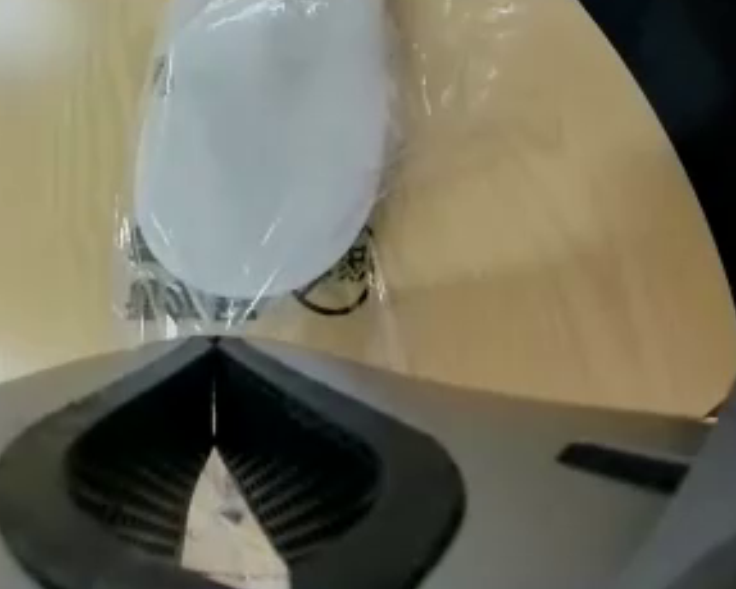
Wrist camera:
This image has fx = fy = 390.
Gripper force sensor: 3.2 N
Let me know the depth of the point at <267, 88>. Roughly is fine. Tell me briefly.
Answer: The depth of the point at <267, 88> is 139 mm.
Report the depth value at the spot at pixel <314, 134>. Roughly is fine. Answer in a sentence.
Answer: The spot at pixel <314, 134> appears at a camera distance of 145 mm.
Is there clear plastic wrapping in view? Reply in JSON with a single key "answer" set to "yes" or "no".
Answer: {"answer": "yes"}
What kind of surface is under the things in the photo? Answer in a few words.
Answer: A light wood-look surface
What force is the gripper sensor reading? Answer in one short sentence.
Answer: The gripper force sensor reads 3.2 N.
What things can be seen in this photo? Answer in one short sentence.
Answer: A white rounded object in clear plastic with dark printing, a light wood-look surface, and part of a grey and black gripper are in view.
